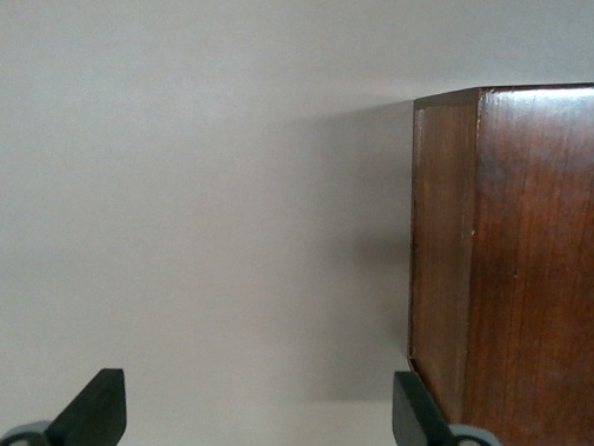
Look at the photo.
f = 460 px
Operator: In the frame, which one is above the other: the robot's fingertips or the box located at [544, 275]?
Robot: the box located at [544, 275]
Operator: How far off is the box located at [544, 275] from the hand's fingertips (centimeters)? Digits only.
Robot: 30.9
